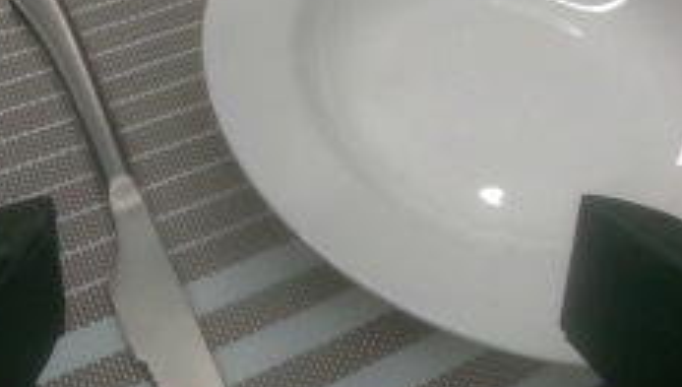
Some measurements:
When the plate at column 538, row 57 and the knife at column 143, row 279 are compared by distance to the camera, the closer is the knife.
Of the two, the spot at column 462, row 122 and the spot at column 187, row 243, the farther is the spot at column 462, row 122.
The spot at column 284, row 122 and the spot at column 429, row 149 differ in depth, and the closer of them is the spot at column 284, row 122.
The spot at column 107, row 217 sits 199 millimetres from the camera.
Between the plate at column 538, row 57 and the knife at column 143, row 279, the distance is 165 millimetres.
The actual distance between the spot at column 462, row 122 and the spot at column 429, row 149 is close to 17 millimetres.
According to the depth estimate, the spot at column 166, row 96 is 227 millimetres from the camera.
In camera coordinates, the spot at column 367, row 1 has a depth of 244 millimetres.
